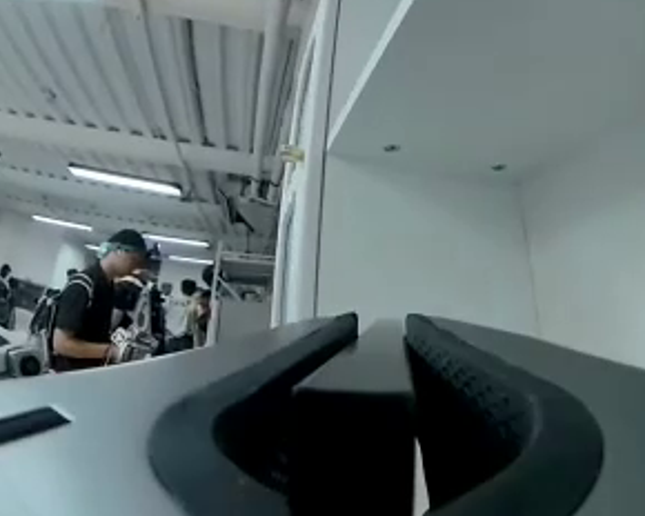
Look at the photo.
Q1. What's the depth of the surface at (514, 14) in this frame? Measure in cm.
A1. I'd estimate 13.0cm.

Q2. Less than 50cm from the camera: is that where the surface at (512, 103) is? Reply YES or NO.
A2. YES.

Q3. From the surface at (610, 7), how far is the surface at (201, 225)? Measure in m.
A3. Roughly 4.646m.

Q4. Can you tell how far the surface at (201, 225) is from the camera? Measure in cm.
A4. 440.8cm.

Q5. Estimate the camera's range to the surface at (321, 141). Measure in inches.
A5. Estimated at 12.6in.

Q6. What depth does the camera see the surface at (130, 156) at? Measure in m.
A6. Somewhere near 3.077m.

